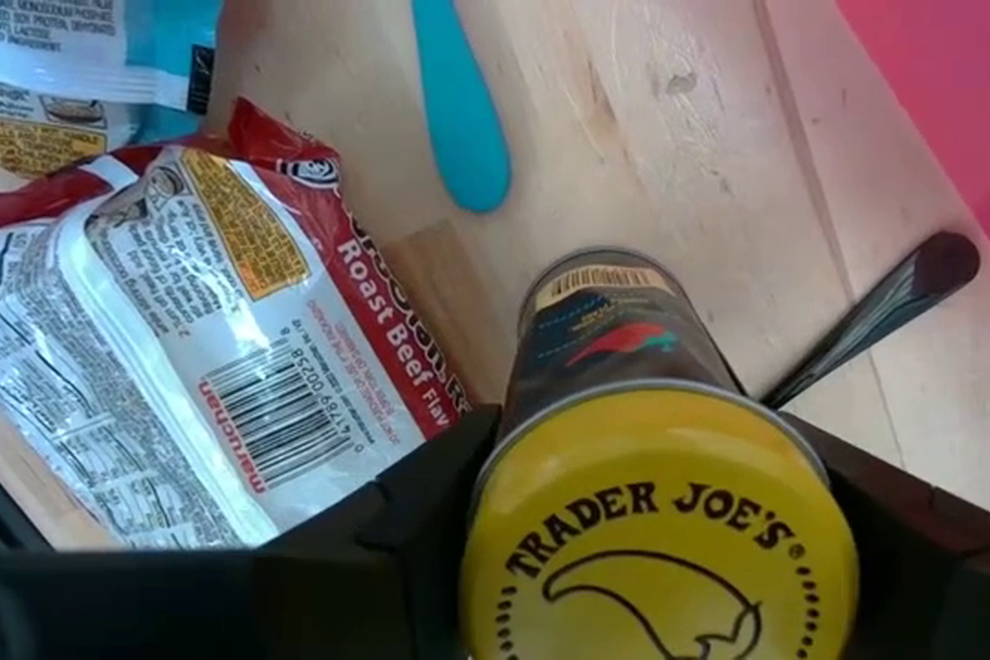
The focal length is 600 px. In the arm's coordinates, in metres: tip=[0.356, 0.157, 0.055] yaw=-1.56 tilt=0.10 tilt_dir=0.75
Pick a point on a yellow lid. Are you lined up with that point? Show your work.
Yellow lid: at (660, 547)
Spot straight below the gripper: (636, 435)
Error right in the picture ≈ 0.001 m
Error up in the picture ≈ 0.006 m (measured parallel to the ground, though from here the point appears below the landing spot)
Picture right, in the arm's axes = (cos(yaw), sin(yaw)) = (cos(-1.56), sin(-1.56)) = (0.011, -1.000)
Picture up, in the arm's axes = (-sin(yaw), cos(yaw)) = (1.000, 0.011)
Move = error right × picture right + error up × picture up = 0.001 × (0.011, -1.000) + 0.006 × (1.000, 0.011) = (0.006, -0.001) m
Target = tip + move = (0.356, 0.157) + (0.006, -0.001) = (0.362, 0.156) m
Distance to move = √(0.006² + (-0.001)²) = 0.006 m
Lined up (within 0.02 m)? 0.006 < 0.02, so yes
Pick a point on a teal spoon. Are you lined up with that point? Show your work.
Teal spoon: at (470, 145)
Spot straight below the gripper: (636, 435)
Error right in the picture ≈ -0.043 m
Error up in the picture ≈ 0.051 m
Picture right, in the arm's axes = (cos(yaw), sin(yaw)) = (cos(-1.56), sin(-1.56)) = (0.011, -1.000)
Picture up, in the arm's axes = (-sin(yaw), cos(yaw)) = (1.000, 0.011)
Move = error right × picture right + error up × picture up = -0.043 × (0.011, -1.000) + 0.051 × (1.000, 0.011) = (0.051, 0.044) m
Target = tip + move = (0.356, 0.157) + (0.051, 0.044) = (0.407, 0.201) m
Distance to move = √(0.051² + 0.044²) = 0.067 m
Lined up (within 0.02 m)? 0.067 ≥ 0.02, so no
